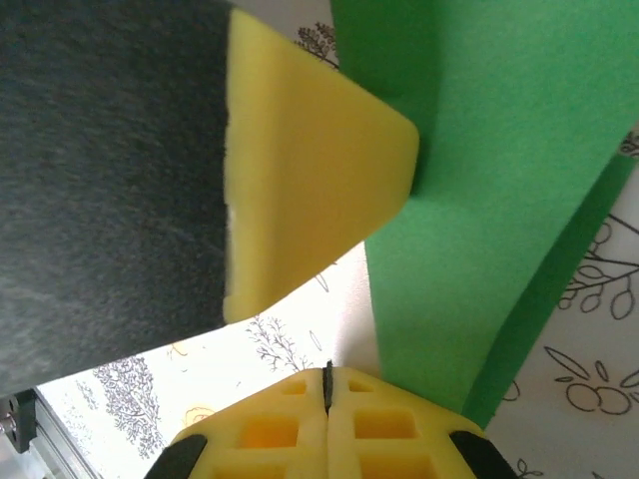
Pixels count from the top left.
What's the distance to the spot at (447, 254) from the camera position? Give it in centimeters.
approx. 7.2 centimeters

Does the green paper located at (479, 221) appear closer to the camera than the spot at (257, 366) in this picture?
yep

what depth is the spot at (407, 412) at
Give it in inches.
approx. 2.7 inches

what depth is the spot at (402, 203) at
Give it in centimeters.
approx. 7.0 centimeters

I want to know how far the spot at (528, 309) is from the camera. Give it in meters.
approx. 0.067 meters

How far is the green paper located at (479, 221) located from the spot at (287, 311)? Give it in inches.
approx. 2.2 inches

